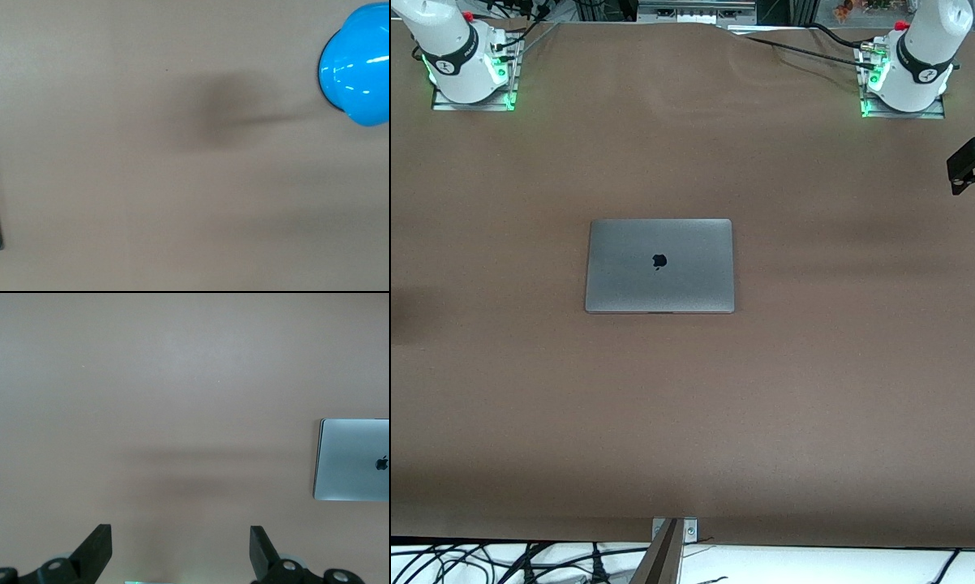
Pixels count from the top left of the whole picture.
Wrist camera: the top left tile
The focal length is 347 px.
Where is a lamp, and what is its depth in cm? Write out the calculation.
Position in the image: (385, 61)
Opposite edges: (380, 2), (380, 124)
Span in the image = 124 − 2 = 122 px
Actual span ≈ 11.0 cm
Depth = focal length × actual span ÷ span in the image = 347 × 11.0 ÷ 122 = 31.3 cm
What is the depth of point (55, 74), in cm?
55.7
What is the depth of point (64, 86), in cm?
56.1
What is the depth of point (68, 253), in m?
0.635
